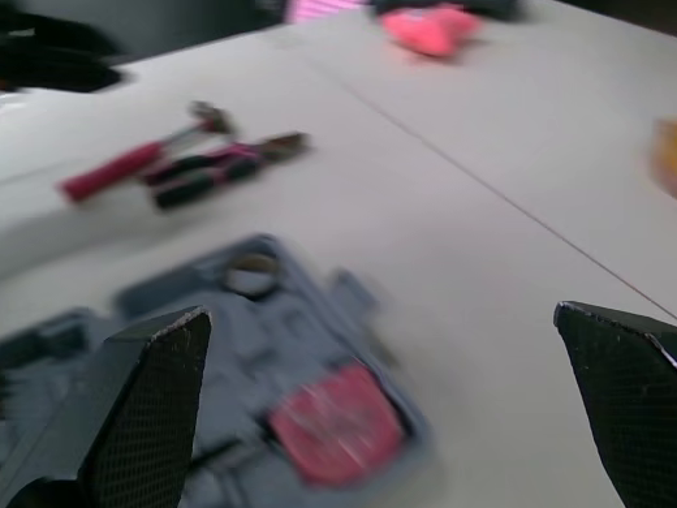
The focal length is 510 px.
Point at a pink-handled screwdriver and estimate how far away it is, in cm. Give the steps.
Pixel: (212, 120)
Edge pixels: (60, 184), (227, 114)
Span in the image = √((227 − 60)² + (184 − 114)²) = 181 px
Actual span ≈ 17.1 cm
Distance from the camera = focal length × actual span ÷ span in the image = 510 × 17.1 ÷ 181 = 48.2 cm
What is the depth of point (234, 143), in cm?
47.4
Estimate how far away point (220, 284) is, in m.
0.345
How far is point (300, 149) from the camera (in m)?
0.478
